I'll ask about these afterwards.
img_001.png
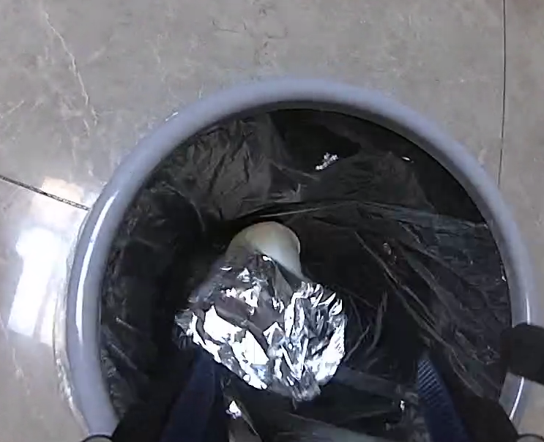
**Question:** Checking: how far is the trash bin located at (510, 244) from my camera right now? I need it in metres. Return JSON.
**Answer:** {"result_m": 0.230}

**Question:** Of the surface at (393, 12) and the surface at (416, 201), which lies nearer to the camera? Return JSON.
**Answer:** {"result": "surface at (416, 201)"}

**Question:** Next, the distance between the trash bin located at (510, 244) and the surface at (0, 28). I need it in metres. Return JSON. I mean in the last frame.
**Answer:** {"result_m": 0.557}

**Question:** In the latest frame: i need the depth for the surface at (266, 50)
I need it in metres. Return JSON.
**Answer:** {"result_m": 0.517}

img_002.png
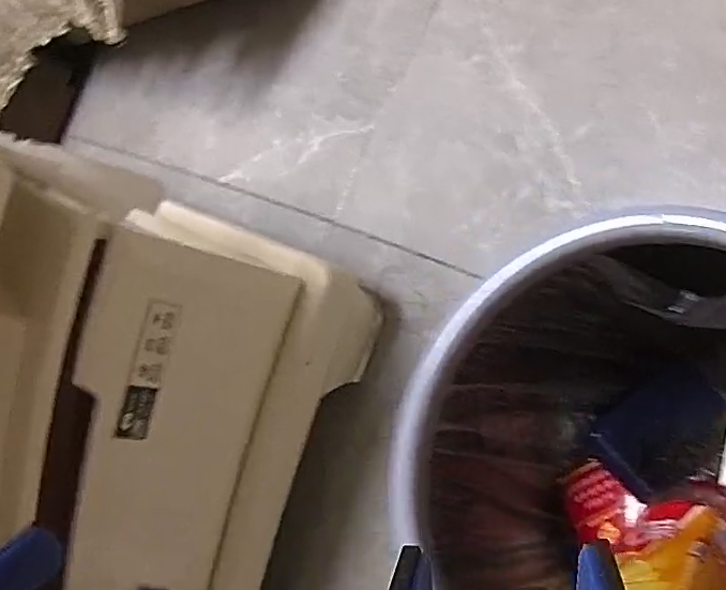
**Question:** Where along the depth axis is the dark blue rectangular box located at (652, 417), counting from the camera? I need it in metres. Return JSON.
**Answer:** {"result_m": 0.367}

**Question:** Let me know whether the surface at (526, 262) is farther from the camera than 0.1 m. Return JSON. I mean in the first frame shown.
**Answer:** {"result": true}

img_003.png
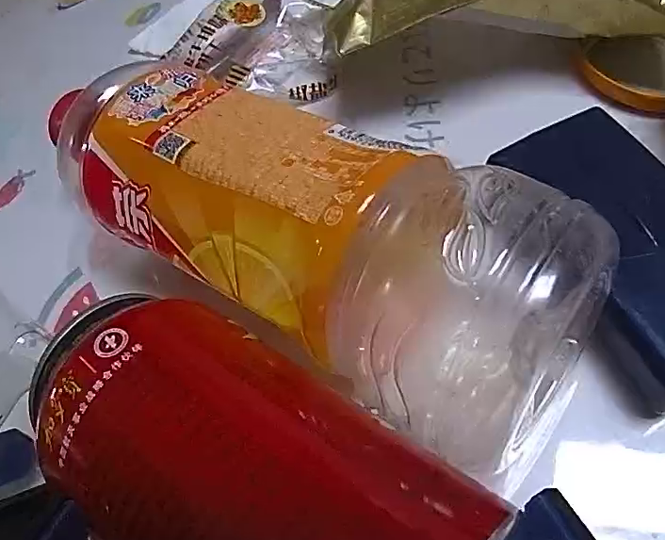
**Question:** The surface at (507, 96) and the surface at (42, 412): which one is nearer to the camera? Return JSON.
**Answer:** {"result": "surface at (42, 412)"}

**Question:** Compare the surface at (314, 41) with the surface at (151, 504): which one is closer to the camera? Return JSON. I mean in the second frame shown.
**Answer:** {"result": "surface at (151, 504)"}

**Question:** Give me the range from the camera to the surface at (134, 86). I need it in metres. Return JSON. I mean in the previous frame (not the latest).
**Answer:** {"result_m": 1.280}

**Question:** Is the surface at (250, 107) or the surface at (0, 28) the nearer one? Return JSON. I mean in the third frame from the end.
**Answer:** {"result": "surface at (250, 107)"}

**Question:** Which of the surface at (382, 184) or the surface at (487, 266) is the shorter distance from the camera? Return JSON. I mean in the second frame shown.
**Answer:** {"result": "surface at (487, 266)"}

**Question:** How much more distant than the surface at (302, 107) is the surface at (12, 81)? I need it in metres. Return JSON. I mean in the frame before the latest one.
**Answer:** {"result_m": 0.497}

